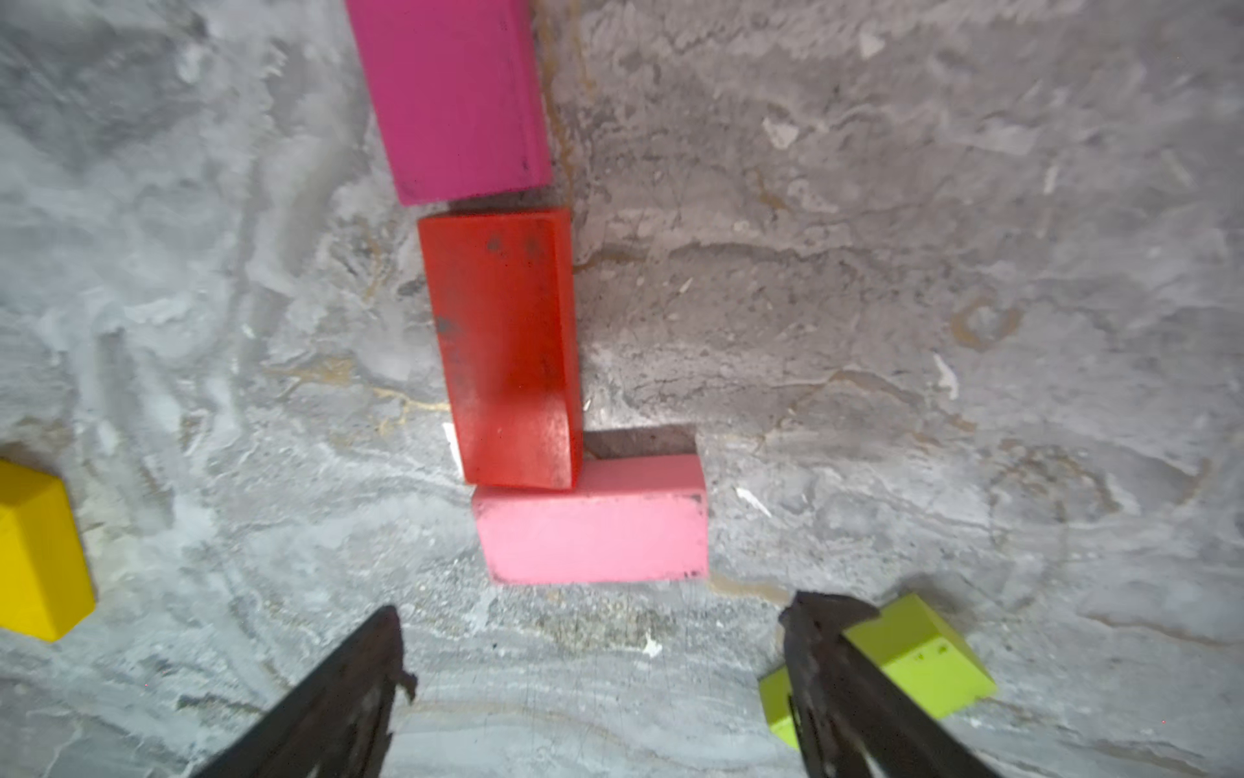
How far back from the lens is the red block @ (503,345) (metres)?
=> 0.093 m
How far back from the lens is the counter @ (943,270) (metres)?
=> 0.095 m
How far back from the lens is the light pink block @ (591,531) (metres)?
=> 0.111 m
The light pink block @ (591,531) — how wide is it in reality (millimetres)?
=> 31 mm
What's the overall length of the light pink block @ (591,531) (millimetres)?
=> 59 mm
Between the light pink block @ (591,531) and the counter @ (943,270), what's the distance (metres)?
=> 0.098 m
